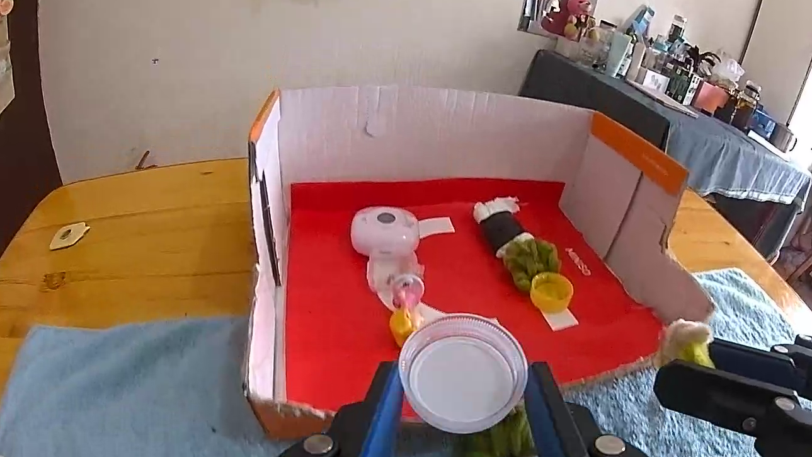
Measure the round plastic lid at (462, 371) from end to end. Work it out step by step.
True span ≈ 4.3 cm
Edges: (425, 325), (501, 420)
Span in pixels = sqrt((501 - 425)^2 + (420 - 325)^2) = 122 px
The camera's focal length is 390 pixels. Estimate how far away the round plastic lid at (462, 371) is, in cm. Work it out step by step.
Distance from the camera = focal length * true span / span in pixels = 390 * 4.3 / 122 = 13.7 cm
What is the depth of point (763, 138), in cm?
120.2
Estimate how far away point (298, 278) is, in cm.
25.1
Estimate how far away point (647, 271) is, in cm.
28.5
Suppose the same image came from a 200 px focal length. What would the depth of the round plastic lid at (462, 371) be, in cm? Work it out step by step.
Distance from the camera = focal length * true span / span in pixels = 200 * 4.3 / 122 = 7.0 cm
